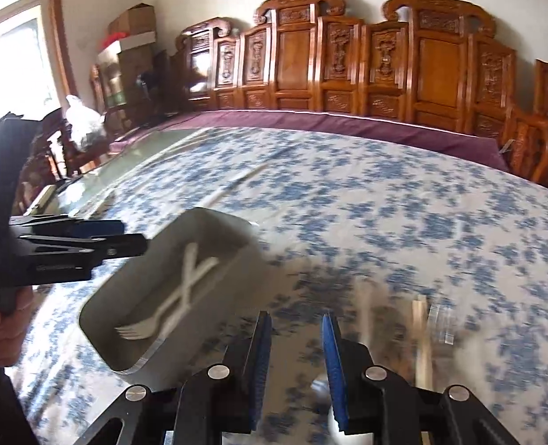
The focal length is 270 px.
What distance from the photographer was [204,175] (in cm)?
54.7

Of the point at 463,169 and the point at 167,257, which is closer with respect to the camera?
the point at 167,257

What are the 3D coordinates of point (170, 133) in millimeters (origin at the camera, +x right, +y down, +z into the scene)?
(-374, -327, 905)

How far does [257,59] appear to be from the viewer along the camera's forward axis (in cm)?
133.6

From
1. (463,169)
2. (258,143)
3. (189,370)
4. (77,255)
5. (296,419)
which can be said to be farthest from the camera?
(258,143)

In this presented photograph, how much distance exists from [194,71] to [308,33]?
33.82 inches

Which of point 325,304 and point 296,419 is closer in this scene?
point 296,419

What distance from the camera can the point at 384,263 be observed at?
29.2 cm

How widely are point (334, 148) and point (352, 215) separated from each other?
247 millimetres

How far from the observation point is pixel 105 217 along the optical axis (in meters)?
0.490

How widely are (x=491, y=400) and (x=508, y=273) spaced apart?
17.3 cm

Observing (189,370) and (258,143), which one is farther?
(258,143)

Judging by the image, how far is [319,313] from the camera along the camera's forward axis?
25.3cm

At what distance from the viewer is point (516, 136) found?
0.654 m

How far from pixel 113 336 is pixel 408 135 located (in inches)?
40.82

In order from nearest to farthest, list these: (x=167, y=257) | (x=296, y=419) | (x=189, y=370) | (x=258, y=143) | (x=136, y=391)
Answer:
(x=136, y=391), (x=296, y=419), (x=189, y=370), (x=167, y=257), (x=258, y=143)

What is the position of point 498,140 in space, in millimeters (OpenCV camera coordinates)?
(916, -382, 821)

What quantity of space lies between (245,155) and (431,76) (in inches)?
36.30

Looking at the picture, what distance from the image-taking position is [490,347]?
181mm

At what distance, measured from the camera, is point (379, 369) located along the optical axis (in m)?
0.073

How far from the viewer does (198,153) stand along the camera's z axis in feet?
2.182

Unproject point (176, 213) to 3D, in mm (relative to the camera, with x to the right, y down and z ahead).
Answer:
(-166, -18, 443)

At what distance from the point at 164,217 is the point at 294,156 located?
0.933 feet
